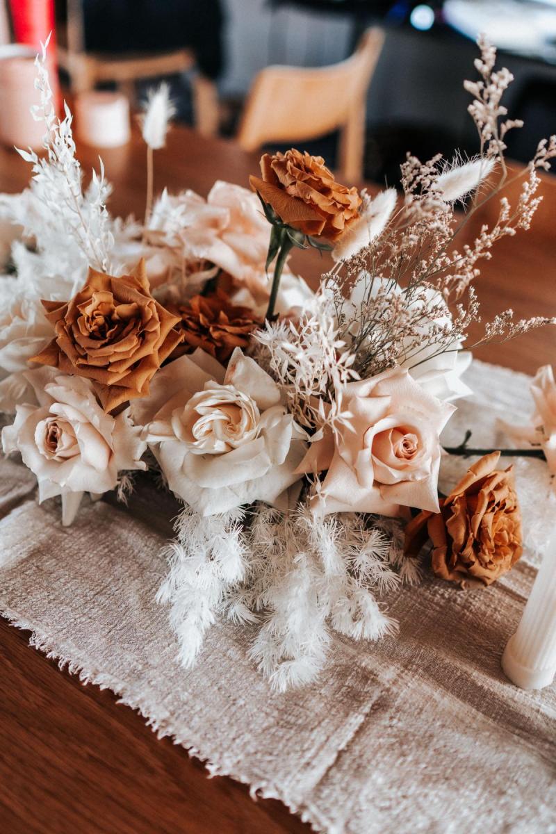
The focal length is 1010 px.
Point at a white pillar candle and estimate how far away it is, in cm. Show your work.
Location: (103, 118)
Endpoints: (83, 92), (121, 144)
Size in the image = sqrt((121 - 83)**2 + (144 - 92)**2) = 64 px
Physical size ~ 8.0 cm
Depth = focal length * physical size / size in the image = 1010 * 8.0 / 64 = 126.2 cm
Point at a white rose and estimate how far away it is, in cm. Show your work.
Location: (220, 432)
Endpoints: (160, 372), (283, 499)
Size in the image = sqrt((283 - 160)**2 + (499 - 372)**2) = 177 px
Physical size ~ 11.1 cm
Depth = focal length * physical size / size in the image = 1010 * 11.1 / 177 = 63.3 cm
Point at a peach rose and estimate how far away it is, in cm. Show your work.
Location: (381, 449)
Endpoints: (342, 510), (419, 385)
Size in the image = sqrt((419 - 342)**2 + (510 - 385)**2) = 147 px
Physical size ~ 9.1 cm
Depth = focal length * physical size / size in the image = 1010 * 9.1 / 147 = 62.5 cm
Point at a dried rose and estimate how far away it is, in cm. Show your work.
Location: (112, 334)
Endpoints: (33, 361), (163, 308)
Size in the image = sqrt((163 - 33)**2 + (361 - 308)**2) = 140 px
Physical size ~ 8.7 cm
Depth = focal length * physical size / size in the image = 1010 * 8.7 / 140 = 62.8 cm
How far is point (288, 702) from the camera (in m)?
0.61
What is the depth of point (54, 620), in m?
0.64
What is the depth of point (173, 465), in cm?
64.0
